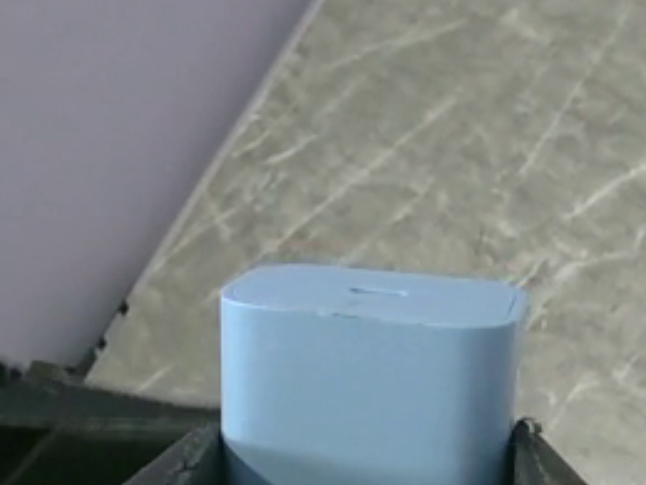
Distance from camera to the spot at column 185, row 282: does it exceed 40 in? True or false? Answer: False
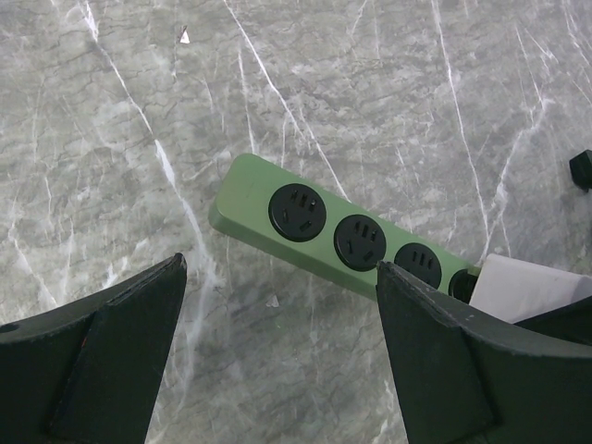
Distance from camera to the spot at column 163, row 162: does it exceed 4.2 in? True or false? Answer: True
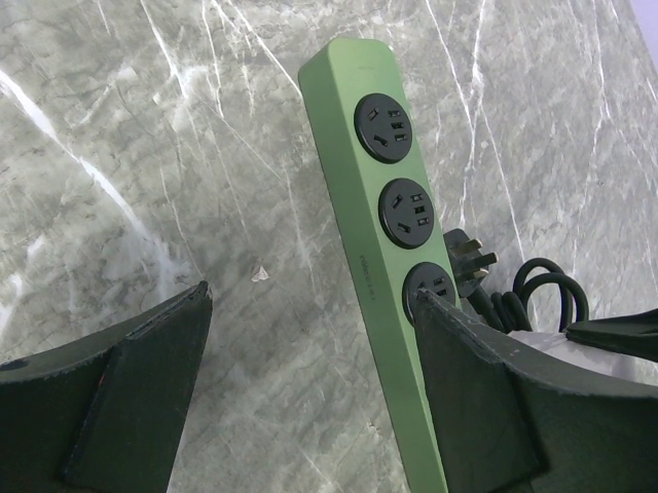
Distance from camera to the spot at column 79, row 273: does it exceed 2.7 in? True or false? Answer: True
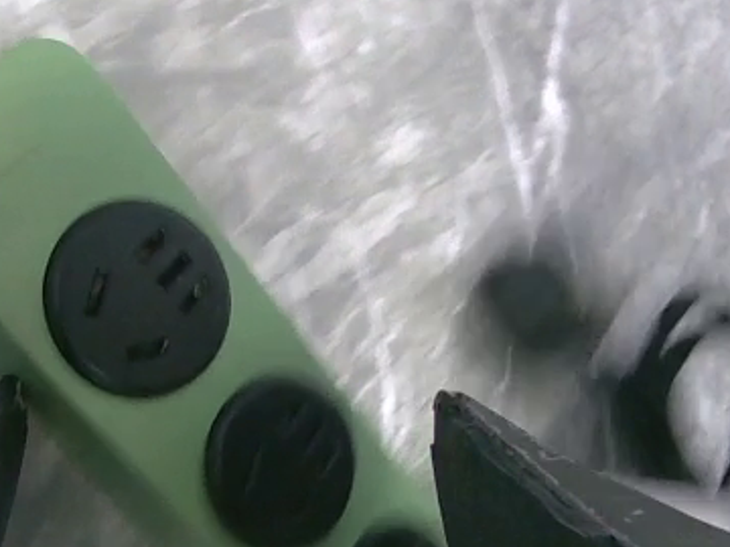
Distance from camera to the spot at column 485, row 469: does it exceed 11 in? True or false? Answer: False
